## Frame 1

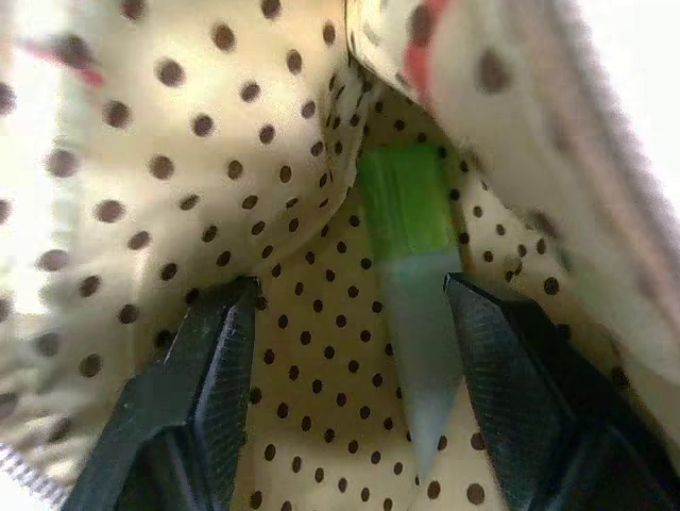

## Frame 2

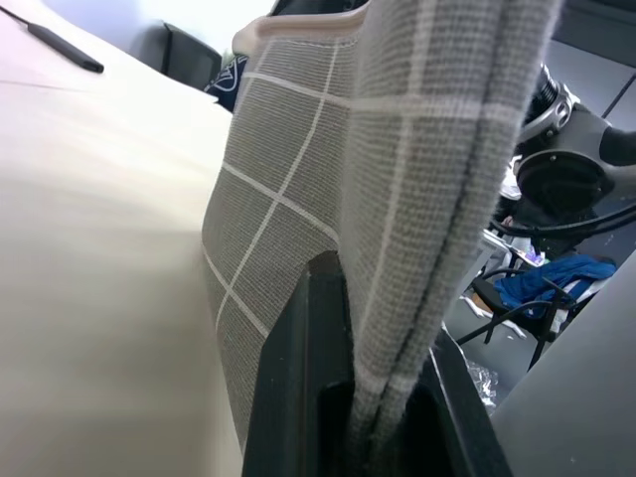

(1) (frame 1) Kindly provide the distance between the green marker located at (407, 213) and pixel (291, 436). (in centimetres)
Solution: Estimated: 6.8 centimetres.
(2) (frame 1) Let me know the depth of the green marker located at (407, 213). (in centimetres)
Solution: That's 11.7 centimetres.
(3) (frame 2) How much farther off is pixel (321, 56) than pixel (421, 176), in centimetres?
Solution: The gap is 7.3 centimetres.
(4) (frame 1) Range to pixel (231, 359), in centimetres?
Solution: Maybe 7.4 centimetres.
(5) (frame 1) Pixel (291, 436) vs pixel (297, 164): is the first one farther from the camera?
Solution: yes
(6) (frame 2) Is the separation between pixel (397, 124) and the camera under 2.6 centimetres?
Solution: no
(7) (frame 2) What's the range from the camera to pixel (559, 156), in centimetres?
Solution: It's roughly 28.3 centimetres from the lens.
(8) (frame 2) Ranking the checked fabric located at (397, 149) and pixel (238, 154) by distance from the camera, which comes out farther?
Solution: It would be pixel (238, 154).
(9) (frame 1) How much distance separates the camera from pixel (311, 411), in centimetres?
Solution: About 11.3 centimetres from the camera.
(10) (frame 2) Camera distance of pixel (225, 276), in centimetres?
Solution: About 13.8 centimetres from the camera.
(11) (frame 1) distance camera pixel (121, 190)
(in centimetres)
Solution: About 6.9 centimetres.
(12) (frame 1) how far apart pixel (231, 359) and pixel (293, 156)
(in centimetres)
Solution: Best guess: 4.2 centimetres.
